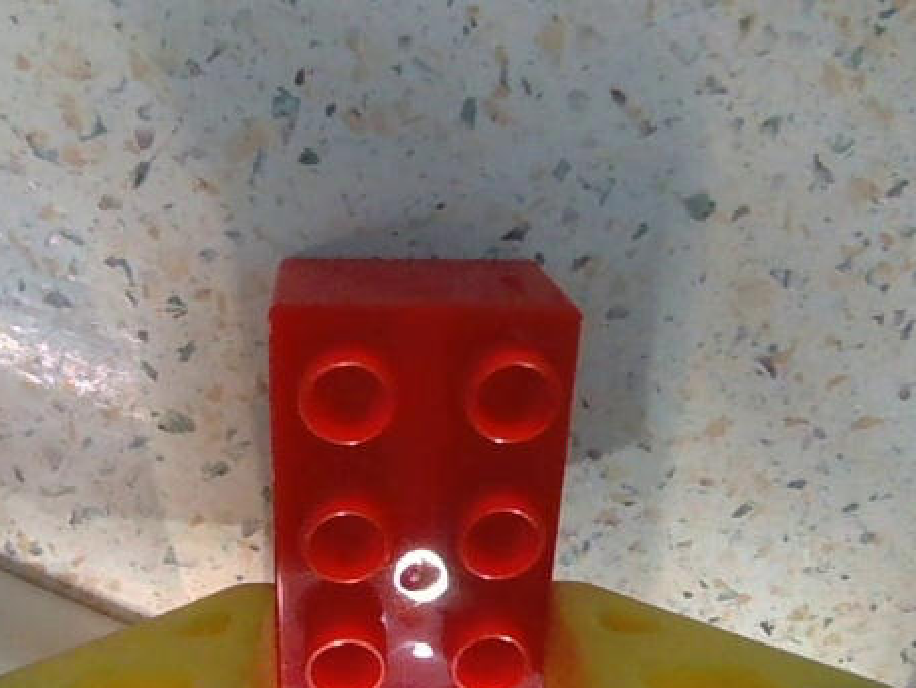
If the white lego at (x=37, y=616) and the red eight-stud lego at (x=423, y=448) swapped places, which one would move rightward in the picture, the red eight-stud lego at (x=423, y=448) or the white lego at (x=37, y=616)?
the white lego
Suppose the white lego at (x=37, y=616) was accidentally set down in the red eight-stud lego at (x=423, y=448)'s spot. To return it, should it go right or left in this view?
left
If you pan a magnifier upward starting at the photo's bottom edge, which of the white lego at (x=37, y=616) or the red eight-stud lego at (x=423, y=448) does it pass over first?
the white lego
